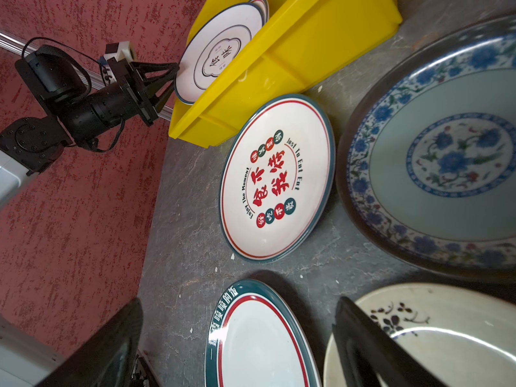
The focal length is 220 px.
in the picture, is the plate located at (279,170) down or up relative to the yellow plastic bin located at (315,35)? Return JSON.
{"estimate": "down"}
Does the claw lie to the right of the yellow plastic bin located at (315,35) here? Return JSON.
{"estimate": false}
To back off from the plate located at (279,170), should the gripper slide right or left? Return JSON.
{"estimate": "left"}
